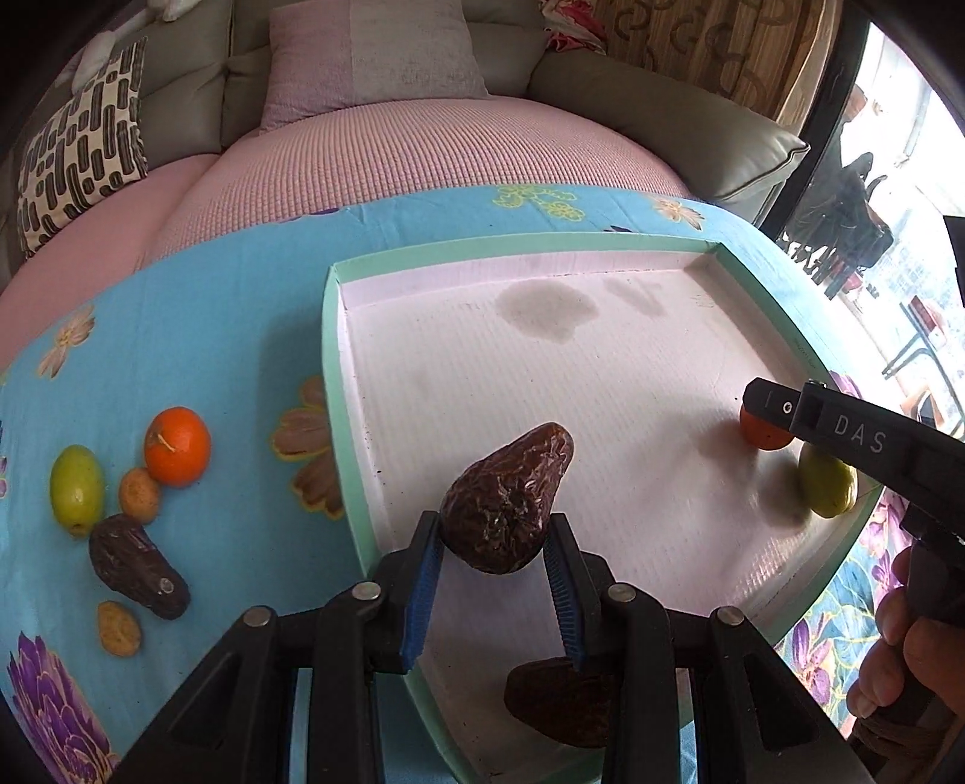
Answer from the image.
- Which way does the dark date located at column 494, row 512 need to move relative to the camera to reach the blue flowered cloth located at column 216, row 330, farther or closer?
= farther
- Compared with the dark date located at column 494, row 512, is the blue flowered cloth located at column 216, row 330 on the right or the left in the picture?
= left
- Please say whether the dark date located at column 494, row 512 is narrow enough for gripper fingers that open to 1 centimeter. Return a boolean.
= False
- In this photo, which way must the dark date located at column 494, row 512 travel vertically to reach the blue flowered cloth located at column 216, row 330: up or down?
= up
